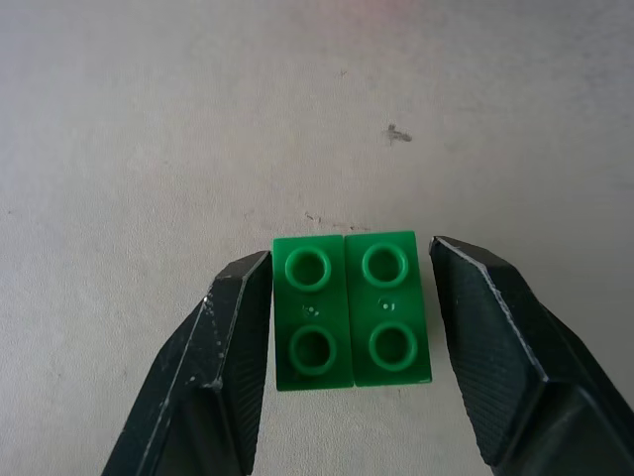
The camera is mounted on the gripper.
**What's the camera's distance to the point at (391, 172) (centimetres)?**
about 12 cm

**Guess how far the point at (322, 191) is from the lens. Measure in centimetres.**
about 12 cm

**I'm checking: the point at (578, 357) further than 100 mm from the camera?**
nope

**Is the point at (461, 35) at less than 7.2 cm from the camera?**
nope

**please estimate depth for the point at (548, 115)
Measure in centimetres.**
about 12 cm

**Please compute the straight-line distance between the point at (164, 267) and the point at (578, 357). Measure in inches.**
about 4 in

